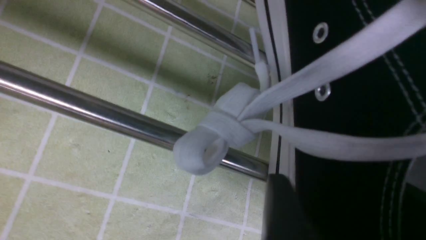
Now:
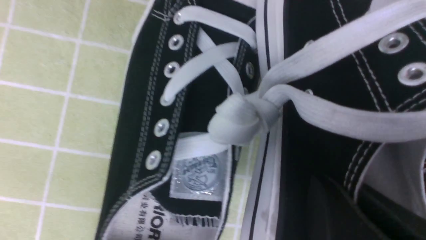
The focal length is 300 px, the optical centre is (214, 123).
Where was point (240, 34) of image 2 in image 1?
out of view
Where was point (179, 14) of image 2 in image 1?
out of view
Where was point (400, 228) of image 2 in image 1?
on the gripper
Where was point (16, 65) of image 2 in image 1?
out of view
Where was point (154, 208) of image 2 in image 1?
out of view
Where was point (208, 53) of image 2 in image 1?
out of view
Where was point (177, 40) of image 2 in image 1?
out of view
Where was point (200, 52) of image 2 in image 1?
out of view
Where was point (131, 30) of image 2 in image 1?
out of view
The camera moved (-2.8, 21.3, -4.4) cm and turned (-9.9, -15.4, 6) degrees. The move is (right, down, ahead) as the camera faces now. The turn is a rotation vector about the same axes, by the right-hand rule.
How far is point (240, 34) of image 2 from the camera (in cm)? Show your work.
In image 1: out of view, so can't triangulate
Depth by eye ≈ 18.1 cm
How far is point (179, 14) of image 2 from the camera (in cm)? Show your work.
In image 1: out of view, so can't triangulate
Depth by eye ≈ 18.4 cm
